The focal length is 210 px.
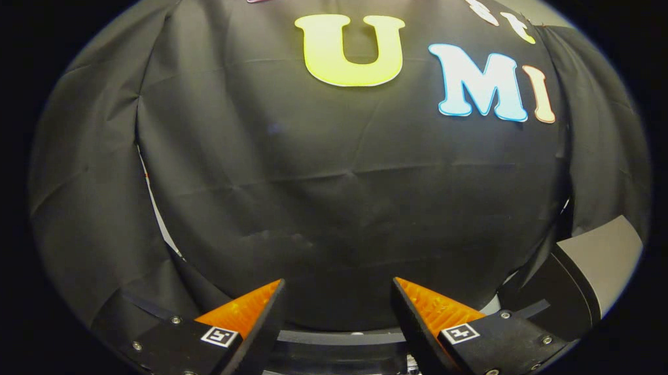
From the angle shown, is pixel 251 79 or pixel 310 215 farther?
pixel 310 215

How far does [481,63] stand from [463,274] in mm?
966

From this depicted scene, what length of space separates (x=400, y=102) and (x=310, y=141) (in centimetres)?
28.7

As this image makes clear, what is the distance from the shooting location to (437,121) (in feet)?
1.850

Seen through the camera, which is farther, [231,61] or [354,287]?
[354,287]

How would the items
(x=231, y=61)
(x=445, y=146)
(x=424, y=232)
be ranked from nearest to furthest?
1. (x=231, y=61)
2. (x=445, y=146)
3. (x=424, y=232)

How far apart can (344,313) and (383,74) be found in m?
0.985

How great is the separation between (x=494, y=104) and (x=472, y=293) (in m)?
0.976

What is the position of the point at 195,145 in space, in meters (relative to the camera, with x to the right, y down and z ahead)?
(-0.366, -0.132, 0.471)

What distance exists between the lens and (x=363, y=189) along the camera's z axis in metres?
0.622

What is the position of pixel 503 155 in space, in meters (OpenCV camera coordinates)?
(0.590, -0.141, 0.571)

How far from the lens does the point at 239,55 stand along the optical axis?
1.418ft

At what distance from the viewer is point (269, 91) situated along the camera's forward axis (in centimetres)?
49.9

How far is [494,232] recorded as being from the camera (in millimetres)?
673

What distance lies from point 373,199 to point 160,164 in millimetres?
630

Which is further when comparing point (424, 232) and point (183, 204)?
point (424, 232)

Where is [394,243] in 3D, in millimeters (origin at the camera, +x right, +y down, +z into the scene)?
(205, 215, 680)

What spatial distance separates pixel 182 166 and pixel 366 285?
0.754 meters

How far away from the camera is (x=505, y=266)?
73.4 centimetres

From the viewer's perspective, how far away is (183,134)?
44.7cm

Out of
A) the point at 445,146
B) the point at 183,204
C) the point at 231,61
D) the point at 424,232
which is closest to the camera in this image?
the point at 231,61

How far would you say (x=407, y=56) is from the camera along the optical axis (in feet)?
1.638

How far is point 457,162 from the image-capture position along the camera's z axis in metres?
0.600
